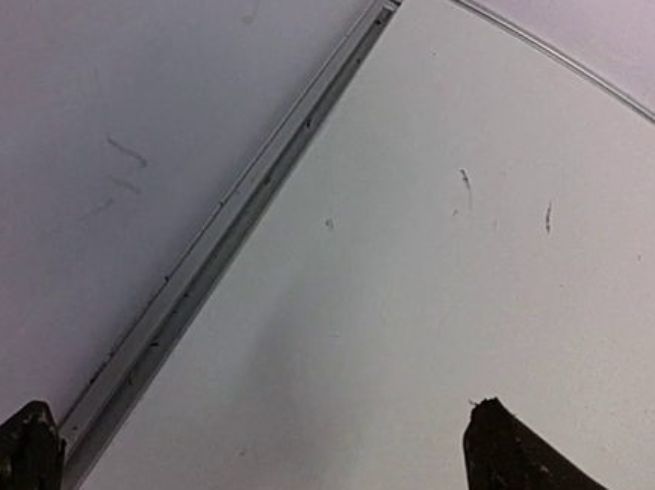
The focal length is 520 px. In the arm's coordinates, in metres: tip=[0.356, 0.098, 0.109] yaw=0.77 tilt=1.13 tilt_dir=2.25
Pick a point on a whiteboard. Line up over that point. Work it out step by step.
Whiteboard: pixel (578, 279)
Spot straight below the gripper: (213, 475)
Gap right in the picture ≈ 0.213 m
Gap up in the picture ≈ 0.100 m
Picture right, in the arm's axes = (cos(yaw), sin(yaw)) = (cos(0.77), sin(0.77)) = (0.718, 0.696)
Picture up, in the arm's axes = (-sin(yaw), cos(yaw)) = (-0.696, 0.718)
Move = gap right × picture right + gap up × picture up = 0.213 × (0.718, 0.696) + 0.100 × (-0.696, 0.718) = (0.083, 0.220) m
Goal = tip + move = (0.356, 0.098) + (0.083, 0.220) = (0.439, 0.318) m
Distance to move = √(0.083² + 0.220²) = 0.235 m
Lined up already (within 0.02 m)? 0.235 ≥ 0.02, so no
